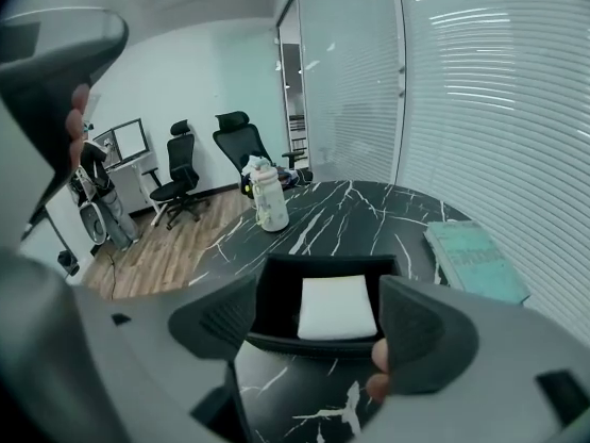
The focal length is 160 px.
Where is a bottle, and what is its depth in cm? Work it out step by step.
Location: (268, 192)
Opposite edges: (254, 198), (282, 192)
Apparent size = √((282 − 254)² + (198 − 192)²) = 29 px
True size ≈ 6.7 cm
Distance from the camera = focal length × true size / apparent size = 160 × 6.7 / 29 = 37.0 cm
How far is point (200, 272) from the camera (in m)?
0.31
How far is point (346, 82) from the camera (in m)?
0.80
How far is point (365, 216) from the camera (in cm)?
46.0
